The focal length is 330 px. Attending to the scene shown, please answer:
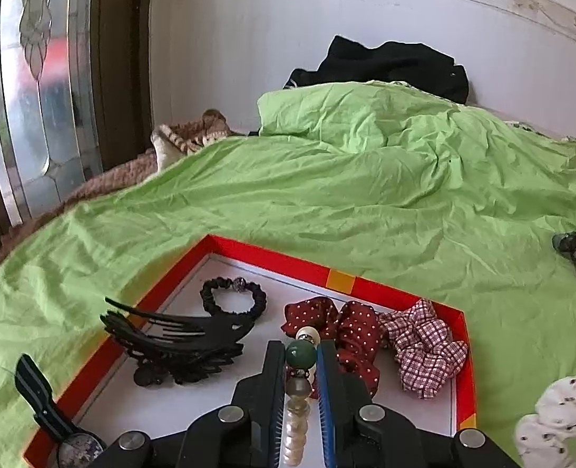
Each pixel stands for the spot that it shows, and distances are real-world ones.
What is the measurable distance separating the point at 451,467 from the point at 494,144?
0.62 m

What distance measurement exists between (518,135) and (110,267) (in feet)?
2.33

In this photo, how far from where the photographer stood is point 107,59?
2.551ft

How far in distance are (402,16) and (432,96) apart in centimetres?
31.4

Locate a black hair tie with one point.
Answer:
(232, 295)

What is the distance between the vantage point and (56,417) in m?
0.14

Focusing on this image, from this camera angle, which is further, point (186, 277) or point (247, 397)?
point (186, 277)

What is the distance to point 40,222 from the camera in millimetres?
405

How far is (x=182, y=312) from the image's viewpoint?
0.27 m

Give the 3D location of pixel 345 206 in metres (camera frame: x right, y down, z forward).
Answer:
(0.084, -0.041, 0.472)

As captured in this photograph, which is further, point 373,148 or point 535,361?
point 373,148

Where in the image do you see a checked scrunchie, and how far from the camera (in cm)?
(425,348), 23.3 cm

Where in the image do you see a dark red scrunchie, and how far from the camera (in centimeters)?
(347, 330), 23.5 centimeters

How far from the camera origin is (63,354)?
197 mm

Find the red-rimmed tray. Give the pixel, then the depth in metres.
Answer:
(388, 293), 0.287 metres

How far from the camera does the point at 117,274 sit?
290mm

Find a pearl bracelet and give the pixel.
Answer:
(295,432)

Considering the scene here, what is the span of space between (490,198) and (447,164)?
0.338 ft

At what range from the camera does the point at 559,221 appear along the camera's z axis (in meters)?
0.45

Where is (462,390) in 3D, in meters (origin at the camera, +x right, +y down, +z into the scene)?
(0.139, 0.121, 0.207)

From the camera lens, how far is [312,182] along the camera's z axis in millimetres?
495

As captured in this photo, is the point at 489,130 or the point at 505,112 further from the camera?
the point at 505,112
